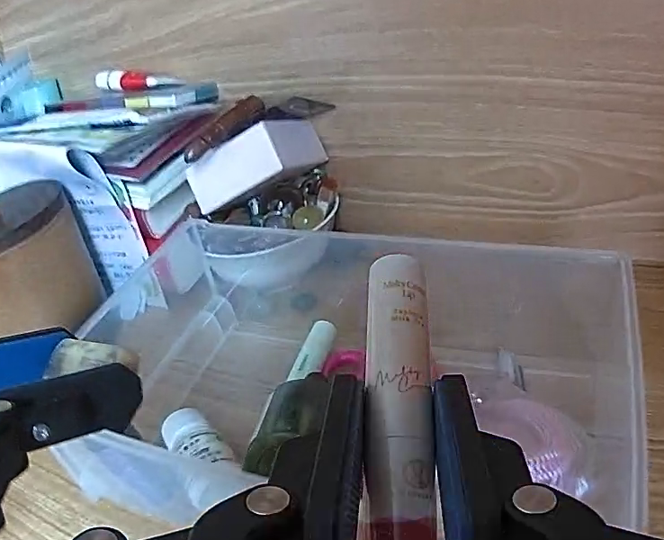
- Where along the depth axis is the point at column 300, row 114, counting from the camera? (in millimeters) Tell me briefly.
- About 371 mm from the camera.
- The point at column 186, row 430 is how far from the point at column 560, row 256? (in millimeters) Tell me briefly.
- About 203 mm apart.
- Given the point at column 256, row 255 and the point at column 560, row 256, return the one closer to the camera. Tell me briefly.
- The point at column 560, row 256, I think.
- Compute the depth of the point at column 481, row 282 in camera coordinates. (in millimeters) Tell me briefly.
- Roughly 284 mm.
